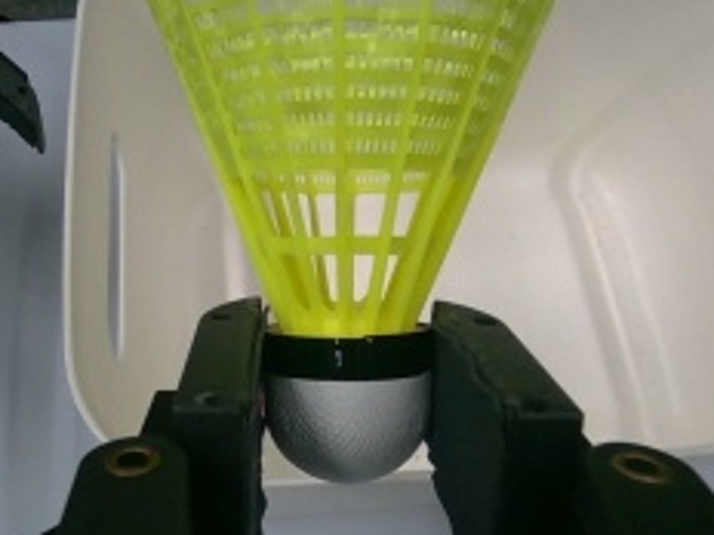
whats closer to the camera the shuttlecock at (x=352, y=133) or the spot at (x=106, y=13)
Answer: Should be the shuttlecock at (x=352, y=133).
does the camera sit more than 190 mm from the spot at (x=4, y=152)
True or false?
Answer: True.
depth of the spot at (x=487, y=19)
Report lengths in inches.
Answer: 3.2 in.
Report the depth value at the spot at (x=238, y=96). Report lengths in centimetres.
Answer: Roughly 8.0 cm.
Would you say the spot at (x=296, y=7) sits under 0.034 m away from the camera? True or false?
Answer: False.
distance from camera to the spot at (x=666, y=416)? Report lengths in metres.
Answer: It's roughly 0.316 m from the lens.
